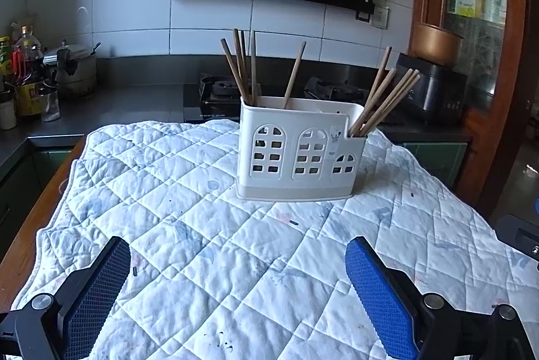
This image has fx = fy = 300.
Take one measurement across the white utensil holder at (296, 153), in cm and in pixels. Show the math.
Real size ~ 15.7 cm
Opposite edges: (298, 200), (304, 99)
Apparent size = sqrt((304 - 298)**2 + (200 - 99)**2) = 101 px
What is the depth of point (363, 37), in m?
1.230
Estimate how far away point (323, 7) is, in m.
1.139
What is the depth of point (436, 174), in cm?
96.7
